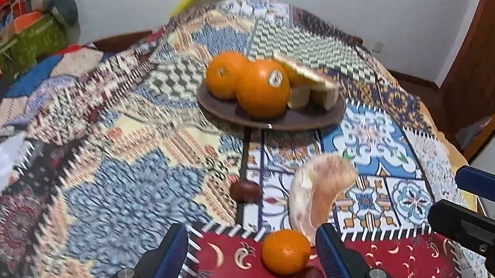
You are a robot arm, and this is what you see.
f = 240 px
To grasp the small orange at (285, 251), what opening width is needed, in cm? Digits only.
3.4
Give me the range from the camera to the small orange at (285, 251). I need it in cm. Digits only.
14.6
